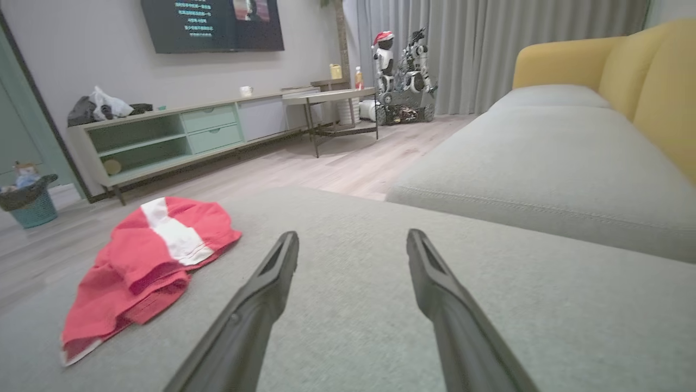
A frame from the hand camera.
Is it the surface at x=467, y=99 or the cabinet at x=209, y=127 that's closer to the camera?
the cabinet at x=209, y=127
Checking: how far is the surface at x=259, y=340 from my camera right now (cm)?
approx. 7.2 cm
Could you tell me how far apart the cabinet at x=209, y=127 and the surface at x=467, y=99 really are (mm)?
approx. 2911 mm
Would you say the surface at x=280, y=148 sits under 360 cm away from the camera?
yes
